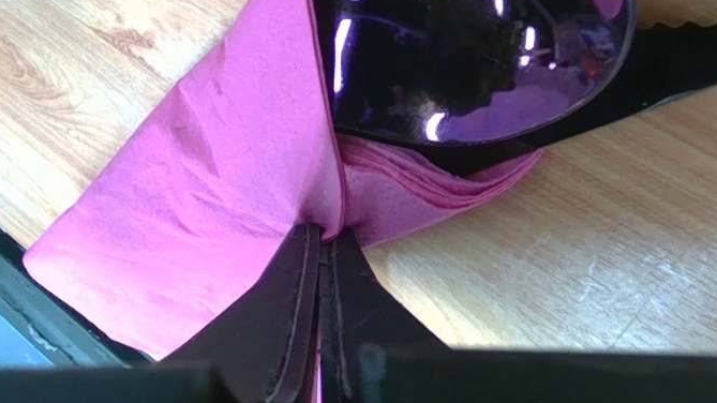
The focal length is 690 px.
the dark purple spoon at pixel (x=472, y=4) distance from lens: 8.7 centimetres
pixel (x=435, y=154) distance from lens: 11.0 centimetres
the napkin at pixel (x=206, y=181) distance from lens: 15.0 centimetres
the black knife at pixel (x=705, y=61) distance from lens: 7.9 centimetres
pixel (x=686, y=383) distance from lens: 3.5 centimetres
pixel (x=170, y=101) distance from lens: 15.0 centimetres
